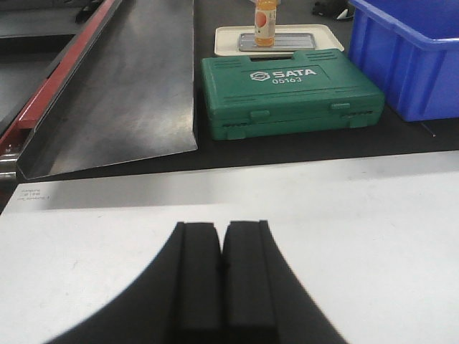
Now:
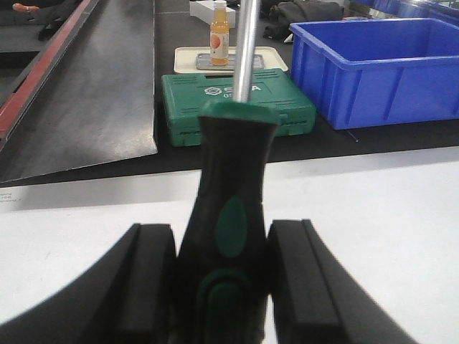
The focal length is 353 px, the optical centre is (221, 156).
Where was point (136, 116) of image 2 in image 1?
[173, 105]
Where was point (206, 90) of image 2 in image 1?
[251, 75]
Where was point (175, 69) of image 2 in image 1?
[215, 52]
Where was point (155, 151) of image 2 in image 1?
[195, 147]
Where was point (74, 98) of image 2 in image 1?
[108, 84]
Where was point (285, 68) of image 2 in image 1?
[342, 48]
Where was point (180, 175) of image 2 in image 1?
[222, 174]
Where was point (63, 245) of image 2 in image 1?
[92, 253]
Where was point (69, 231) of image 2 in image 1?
[100, 237]
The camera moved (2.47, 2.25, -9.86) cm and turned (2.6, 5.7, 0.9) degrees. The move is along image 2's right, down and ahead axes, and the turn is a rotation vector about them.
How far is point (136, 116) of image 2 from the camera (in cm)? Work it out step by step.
In image 1: (173, 105)
Lens distortion: small
Without the rotation = (173, 105) rotated by (-2.6, -5.7, -0.9) degrees = (136, 122)
Shift in y = 122 - 116 = 6 px, too small to triangulate
Estimated depth ≈ 83.0 cm
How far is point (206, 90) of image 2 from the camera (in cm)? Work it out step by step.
In image 1: (251, 75)
Lens distortion: small
Without the rotation = (251, 75) rotated by (-2.6, -5.7, -0.9) degrees = (215, 92)
Shift in x = 215 - 206 = 9 px, too small to triangulate
Estimated depth ≈ 86.9 cm
